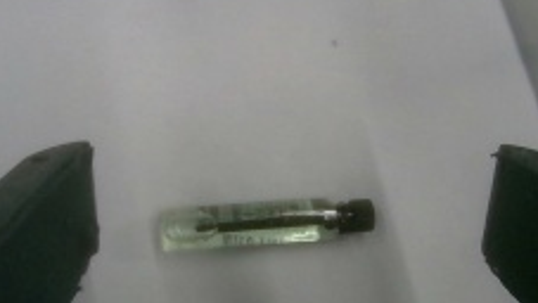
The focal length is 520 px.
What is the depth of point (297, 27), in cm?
14.2
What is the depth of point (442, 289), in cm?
12.9
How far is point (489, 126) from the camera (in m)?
0.140
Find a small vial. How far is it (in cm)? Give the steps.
Position in the image: (283, 223)
Opposite edges: (159, 229), (372, 217)
Size in the image = √((372 - 159)² + (229 - 217)²) = 213 px
Physical size ≈ 5.2 cm
Depth = focal length · physical size / size in the image = 520 · 5.2 / 213 = 12.7 cm
